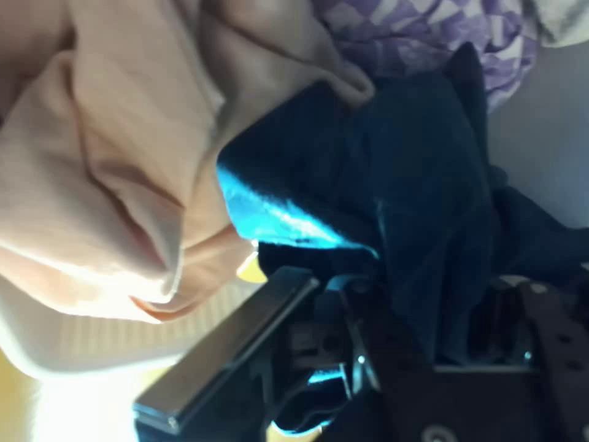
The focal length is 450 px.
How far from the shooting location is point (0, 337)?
184 mm

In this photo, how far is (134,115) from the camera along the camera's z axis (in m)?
0.156

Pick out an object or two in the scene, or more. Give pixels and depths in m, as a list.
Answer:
- blue cloth [426,160]: 0.139 m
- peach cloth [126,123]: 0.157 m

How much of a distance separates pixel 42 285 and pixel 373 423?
13.8 centimetres

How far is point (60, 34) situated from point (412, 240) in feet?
0.446

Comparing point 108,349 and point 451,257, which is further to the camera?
point 108,349

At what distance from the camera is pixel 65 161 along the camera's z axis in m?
0.156

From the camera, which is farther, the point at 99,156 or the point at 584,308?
the point at 99,156

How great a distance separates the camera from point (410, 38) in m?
0.191

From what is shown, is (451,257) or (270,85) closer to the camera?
(451,257)

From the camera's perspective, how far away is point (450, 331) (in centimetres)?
12.6

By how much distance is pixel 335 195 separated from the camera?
143 mm

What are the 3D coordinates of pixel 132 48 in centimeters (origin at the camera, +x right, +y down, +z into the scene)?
(-5.2, -5.6, 15.1)

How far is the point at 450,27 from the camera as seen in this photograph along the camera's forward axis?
193 millimetres

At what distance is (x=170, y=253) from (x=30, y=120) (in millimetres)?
61

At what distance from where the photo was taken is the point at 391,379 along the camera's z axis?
0.084 meters

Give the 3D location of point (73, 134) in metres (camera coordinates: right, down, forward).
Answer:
(-0.073, -0.029, 0.158)

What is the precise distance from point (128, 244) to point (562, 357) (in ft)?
0.440
